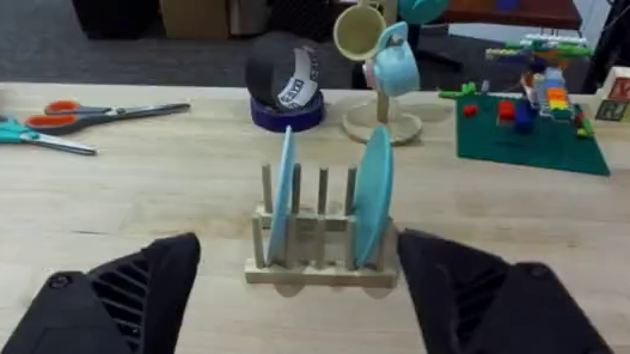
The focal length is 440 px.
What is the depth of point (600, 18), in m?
2.22
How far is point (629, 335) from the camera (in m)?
0.33
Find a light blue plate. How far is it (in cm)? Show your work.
Position in the image: (368, 229)
Edge pixels: (366, 260), (379, 127)
Apparent span = sqrt((379 - 366)^2 + (260 - 127)^2) = 134 px
Actual span: about 10.7 cm
Depth = focal length * actual span / apparent span = 440 * 10.7 / 134 = 35.1 cm
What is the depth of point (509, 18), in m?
1.19
